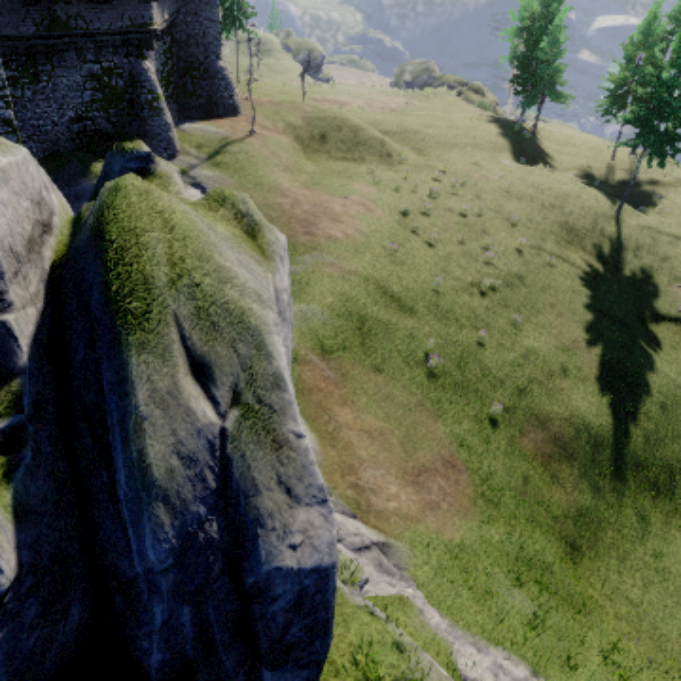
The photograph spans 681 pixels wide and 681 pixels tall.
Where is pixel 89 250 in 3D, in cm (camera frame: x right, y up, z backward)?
(-312, 112, -777)

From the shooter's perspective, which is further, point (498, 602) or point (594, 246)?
point (594, 246)

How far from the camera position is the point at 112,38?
32.1 metres

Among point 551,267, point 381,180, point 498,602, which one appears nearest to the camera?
point 498,602

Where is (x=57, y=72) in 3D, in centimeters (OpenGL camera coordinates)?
(-1402, 1330, -3128)

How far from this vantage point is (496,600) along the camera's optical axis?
56.4ft

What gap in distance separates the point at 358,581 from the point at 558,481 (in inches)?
585

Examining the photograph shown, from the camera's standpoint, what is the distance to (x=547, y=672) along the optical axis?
15.4m

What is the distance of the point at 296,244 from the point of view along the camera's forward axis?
29.5m

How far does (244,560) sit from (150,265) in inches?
155

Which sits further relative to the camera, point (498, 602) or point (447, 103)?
point (447, 103)

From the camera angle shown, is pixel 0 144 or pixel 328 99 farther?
pixel 328 99

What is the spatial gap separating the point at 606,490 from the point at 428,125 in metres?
37.2

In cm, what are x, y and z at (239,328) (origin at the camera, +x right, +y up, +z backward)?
(-134, 16, -821)

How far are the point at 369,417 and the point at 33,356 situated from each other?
594 inches

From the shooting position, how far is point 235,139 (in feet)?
130

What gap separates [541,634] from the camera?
1720 centimetres

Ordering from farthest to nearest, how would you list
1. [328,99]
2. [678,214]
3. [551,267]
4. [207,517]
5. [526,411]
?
[328,99] → [678,214] → [551,267] → [526,411] → [207,517]

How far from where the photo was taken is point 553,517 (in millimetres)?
23480

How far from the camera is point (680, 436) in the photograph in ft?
92.8

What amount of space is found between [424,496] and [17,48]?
27433 mm

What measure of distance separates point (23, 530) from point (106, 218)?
379 cm

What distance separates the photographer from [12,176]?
779 centimetres
